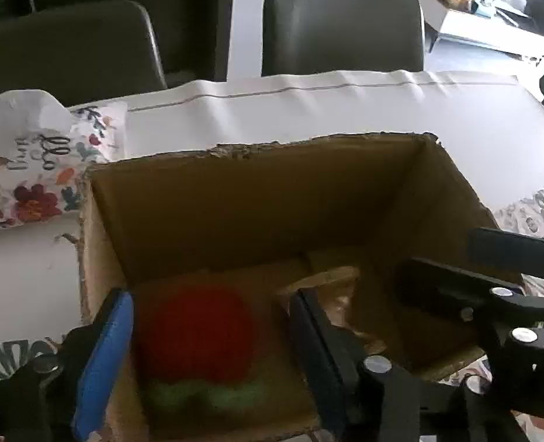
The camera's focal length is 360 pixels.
1. Depth reading at pixel <113, 170>?
A. 17 cm
B. 11 cm
C. 26 cm
D. 41 cm
A. 17 cm
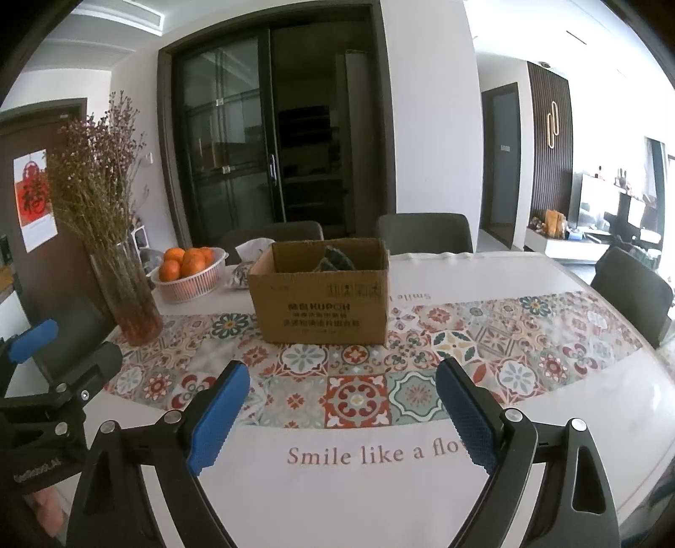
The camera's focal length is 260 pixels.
2. Depth reading at pixel <509, 343>?
A. 81 cm
B. 42 cm
C. 156 cm
B. 42 cm
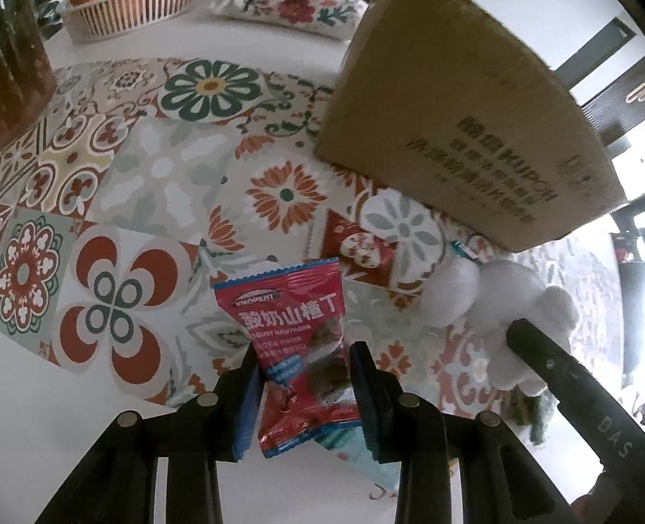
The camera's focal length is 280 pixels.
3. Depth reading at pixel <430, 186>?
A. 59 cm
B. 20 cm
C. 34 cm
B. 20 cm
